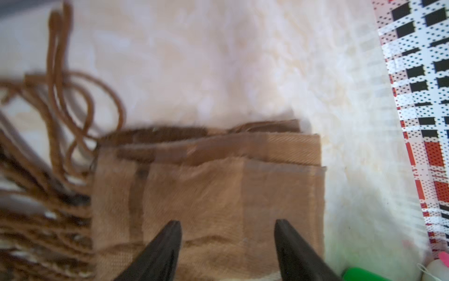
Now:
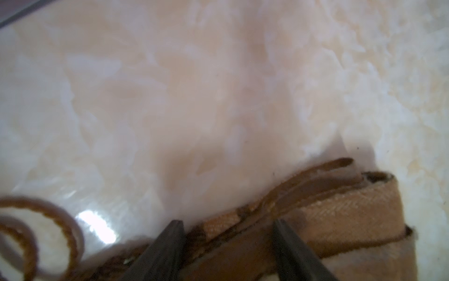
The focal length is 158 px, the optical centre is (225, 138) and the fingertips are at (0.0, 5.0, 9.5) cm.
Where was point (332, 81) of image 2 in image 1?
[271, 75]
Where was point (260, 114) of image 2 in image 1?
[223, 89]
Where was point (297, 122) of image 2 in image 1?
[247, 98]
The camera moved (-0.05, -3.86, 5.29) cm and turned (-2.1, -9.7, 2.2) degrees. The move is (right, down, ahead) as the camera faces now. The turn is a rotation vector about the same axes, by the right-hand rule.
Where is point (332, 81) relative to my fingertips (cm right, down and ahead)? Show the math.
Same point in image 1: (271, 75)
Lens distortion: small
Corrected for the turn = (271, 75) rotated by (2.1, 9.7, -2.2) degrees = (300, 61)
Disparity in x = 300 - 332 = -32 px
Pixels from centre = 300 - 225 = 75 px
Depth = (focal length * move right - pixels from centre * move ahead) / disparity = (158 * (-0.05) - 75 * 5.29) / (-32) = (-7.9 - 396.75) / (-32) = -404.65 / (-32) = 12.6 cm
Right of the camera ≈ 8.5 cm
Down from the camera ≈ -4.3 cm
From the fingertips = (right, down, depth) - fingertips = (8.5, -4.3, 12.6) - (0.0, 5.0, 9.5) = (8.5, -9.3, 3.1) cm
Between the fingers? no
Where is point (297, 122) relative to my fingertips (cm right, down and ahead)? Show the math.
Same point in image 1: (247, 98)
Lens distortion: small, but non-square pixels can throw off triangulation
Estimated depth ≈ 11.8 cm
Right of the camera = (x - centre x) * depth / focal length = (297 - 225) * 11.8 / 158 = 5.4 cm
Down from the camera = (y - centre y) * depth / focal length = (122 - 138) * 11.8 / 158 = -1.2 cm
From the fingertips = (right, down, depth) - fingertips = (5.4, -1.2, 11.8) - (0.0, 5.0, 9.5) = (5.4, -6.2, 2.3) cm
Between the fingers? no
